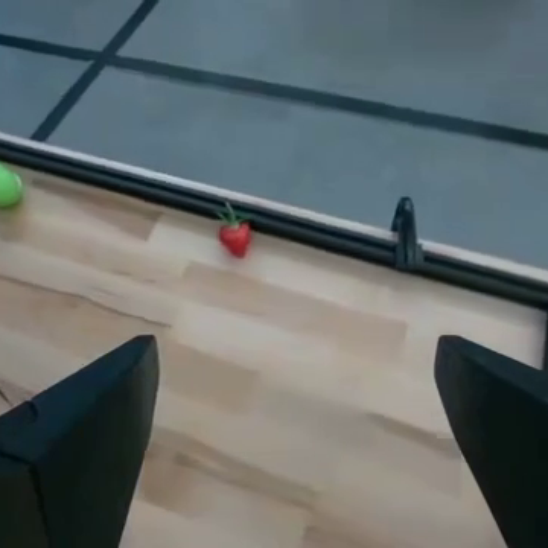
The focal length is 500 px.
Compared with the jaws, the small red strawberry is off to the left.
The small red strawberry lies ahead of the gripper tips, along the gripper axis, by thirty-eight centimetres.
